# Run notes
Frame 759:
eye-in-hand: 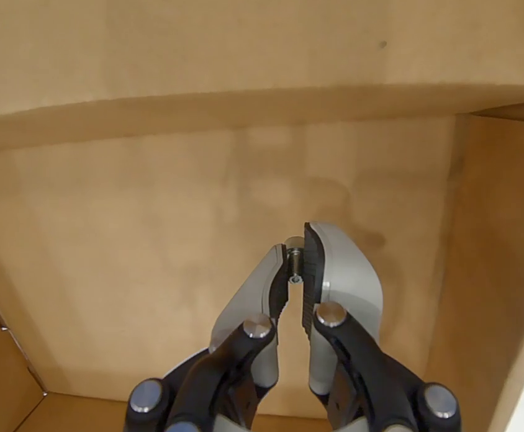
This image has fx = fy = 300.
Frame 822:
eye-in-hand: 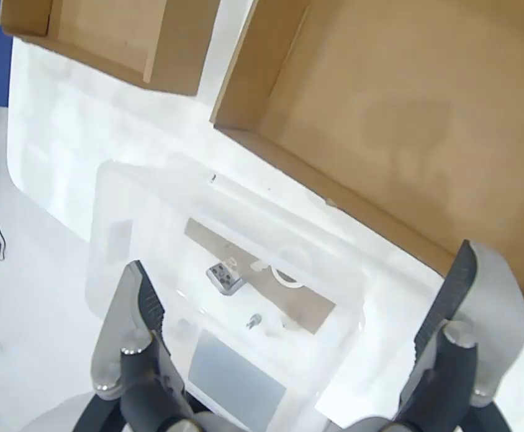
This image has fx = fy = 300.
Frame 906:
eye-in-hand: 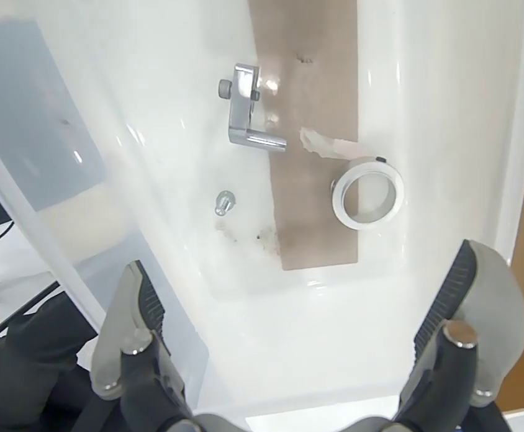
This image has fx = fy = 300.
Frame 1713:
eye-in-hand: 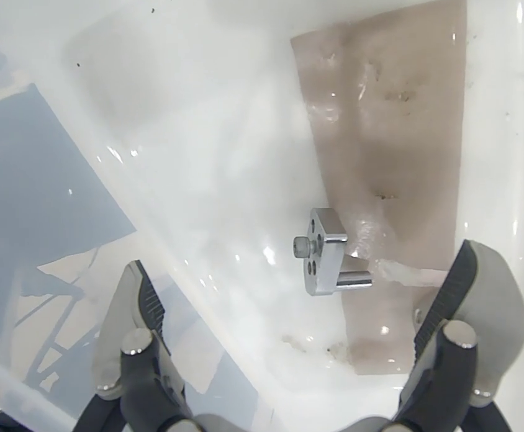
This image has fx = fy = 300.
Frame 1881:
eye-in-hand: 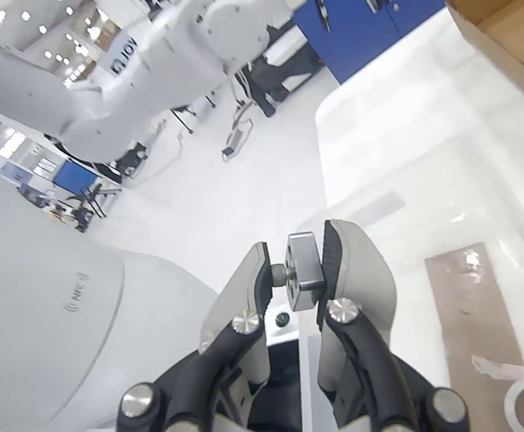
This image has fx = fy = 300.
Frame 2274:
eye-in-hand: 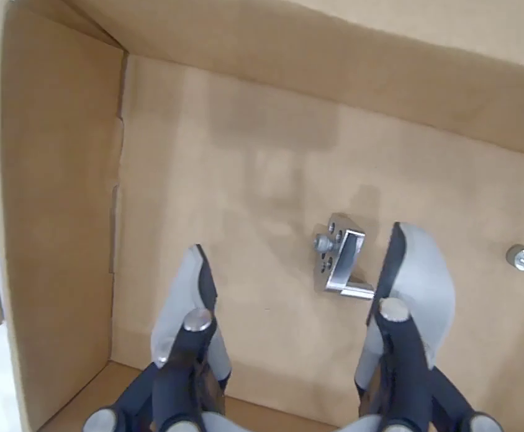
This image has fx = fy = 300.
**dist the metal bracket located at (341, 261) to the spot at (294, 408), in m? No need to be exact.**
0.12

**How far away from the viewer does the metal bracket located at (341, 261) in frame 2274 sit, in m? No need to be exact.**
0.14

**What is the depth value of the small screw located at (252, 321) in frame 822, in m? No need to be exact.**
0.37

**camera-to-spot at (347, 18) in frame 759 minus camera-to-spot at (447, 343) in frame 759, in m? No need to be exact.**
-0.08

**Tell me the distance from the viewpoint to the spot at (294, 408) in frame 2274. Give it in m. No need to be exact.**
0.19

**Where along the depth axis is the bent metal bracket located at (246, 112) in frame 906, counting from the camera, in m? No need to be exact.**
0.17

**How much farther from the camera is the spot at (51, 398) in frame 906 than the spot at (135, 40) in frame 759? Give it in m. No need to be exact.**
0.70

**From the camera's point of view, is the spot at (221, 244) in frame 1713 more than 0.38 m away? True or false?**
false

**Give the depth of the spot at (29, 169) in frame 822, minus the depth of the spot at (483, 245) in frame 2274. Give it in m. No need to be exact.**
0.41

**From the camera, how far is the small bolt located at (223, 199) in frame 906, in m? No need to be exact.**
0.21

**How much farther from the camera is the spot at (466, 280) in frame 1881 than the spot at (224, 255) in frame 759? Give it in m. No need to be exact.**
0.10

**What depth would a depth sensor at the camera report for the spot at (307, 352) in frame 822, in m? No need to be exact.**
0.35

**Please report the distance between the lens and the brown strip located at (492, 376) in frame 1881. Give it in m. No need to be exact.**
0.22

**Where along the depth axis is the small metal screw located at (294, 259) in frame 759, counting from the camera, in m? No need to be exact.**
0.12

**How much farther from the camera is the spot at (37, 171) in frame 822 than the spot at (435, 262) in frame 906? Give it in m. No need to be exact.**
0.31

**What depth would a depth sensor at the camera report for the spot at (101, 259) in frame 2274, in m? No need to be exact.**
0.18

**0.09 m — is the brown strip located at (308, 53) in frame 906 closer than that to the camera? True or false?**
false

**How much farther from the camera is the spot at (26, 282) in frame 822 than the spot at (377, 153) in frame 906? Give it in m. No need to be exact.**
1.82

